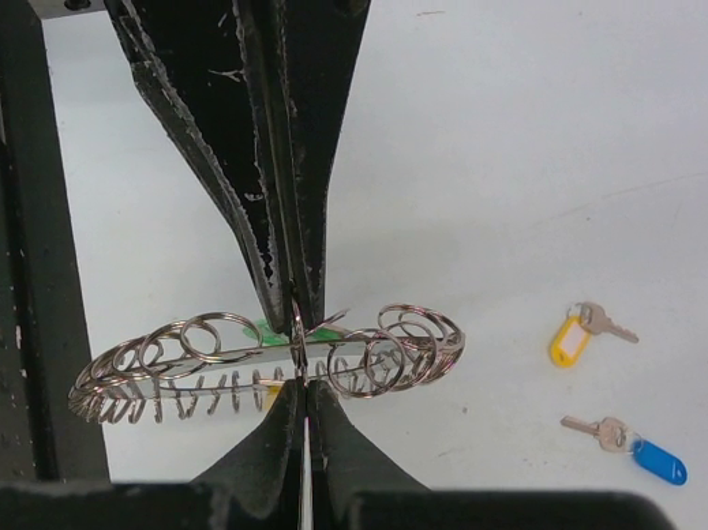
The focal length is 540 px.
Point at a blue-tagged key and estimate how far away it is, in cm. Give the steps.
Pixel: (652, 457)
Opposite edges: (632, 447), (687, 477)
Apparent size = sqrt((687 - 632)^2 + (477 - 447)^2) = 63 px
Real size ≈ 4.5 cm
Distance from the camera = focal length * real size / apparent size = 540 * 4.5 / 63 = 38.6 cm
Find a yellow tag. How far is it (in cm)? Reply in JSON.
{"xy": [570, 341], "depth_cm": 40.6}
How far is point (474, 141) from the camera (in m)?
0.43
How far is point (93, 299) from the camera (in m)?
0.36
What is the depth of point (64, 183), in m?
0.38
